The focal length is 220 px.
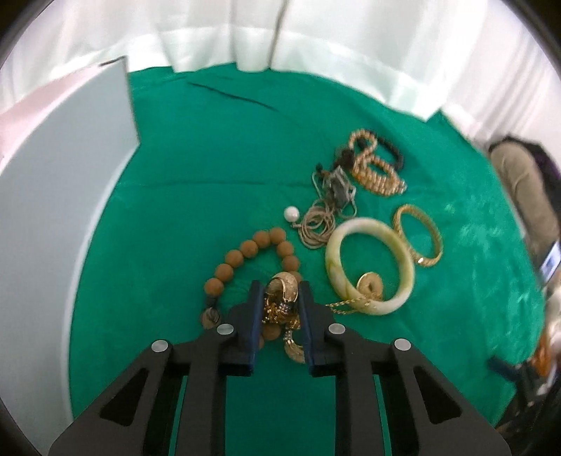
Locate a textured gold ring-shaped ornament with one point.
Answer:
(283, 291)

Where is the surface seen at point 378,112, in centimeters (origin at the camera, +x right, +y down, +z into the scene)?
(18.4, -21.9, 32.5)

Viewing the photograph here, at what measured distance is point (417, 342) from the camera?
127mm

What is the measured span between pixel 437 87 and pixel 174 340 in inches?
25.68

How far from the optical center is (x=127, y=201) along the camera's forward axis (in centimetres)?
14.4

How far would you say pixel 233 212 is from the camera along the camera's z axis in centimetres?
15.8

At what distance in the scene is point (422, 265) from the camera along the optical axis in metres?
0.166

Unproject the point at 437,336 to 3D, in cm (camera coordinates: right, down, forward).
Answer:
(13.4, 8.9, 13.1)

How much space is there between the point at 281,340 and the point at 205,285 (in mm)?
56

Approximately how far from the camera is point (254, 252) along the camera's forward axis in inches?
5.50

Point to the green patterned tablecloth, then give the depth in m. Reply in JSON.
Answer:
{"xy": [210, 168], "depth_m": 0.177}

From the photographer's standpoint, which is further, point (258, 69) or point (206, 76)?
point (258, 69)

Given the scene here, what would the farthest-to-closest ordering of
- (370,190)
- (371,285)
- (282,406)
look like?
(370,190), (371,285), (282,406)

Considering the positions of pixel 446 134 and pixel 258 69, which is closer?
pixel 258 69

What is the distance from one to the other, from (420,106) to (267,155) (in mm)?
461

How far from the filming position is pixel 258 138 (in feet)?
0.691

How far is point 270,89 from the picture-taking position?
0.933 ft

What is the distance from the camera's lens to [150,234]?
0.135 meters

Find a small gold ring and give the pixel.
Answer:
[370, 282]

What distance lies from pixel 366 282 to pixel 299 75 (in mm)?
395
